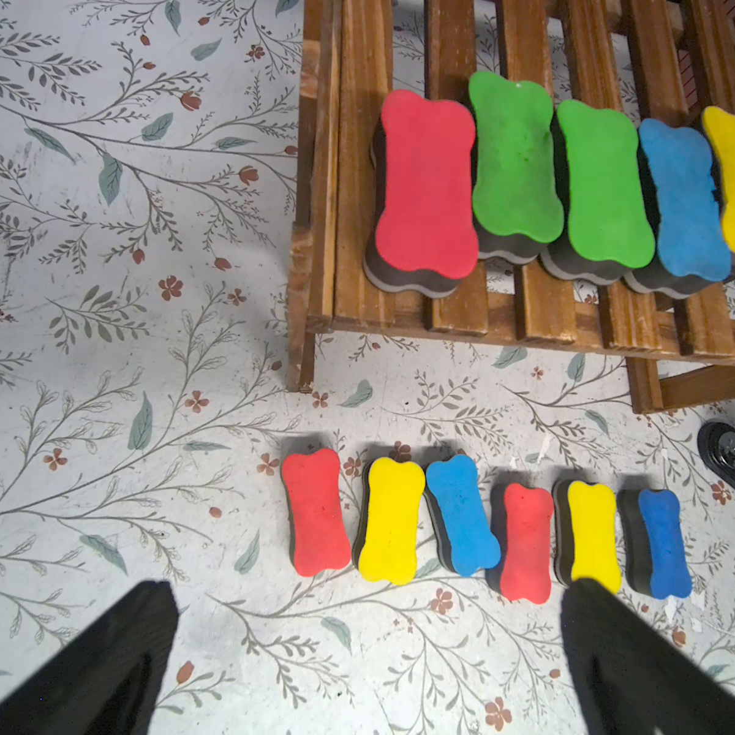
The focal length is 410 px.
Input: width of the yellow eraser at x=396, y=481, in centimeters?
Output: 3.3
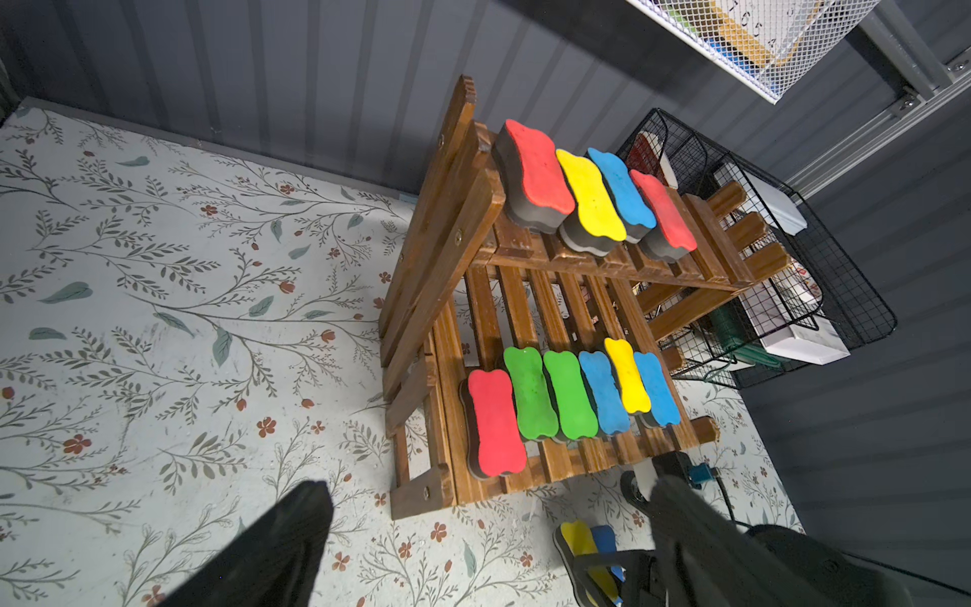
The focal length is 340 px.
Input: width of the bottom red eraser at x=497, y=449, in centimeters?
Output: 3.5
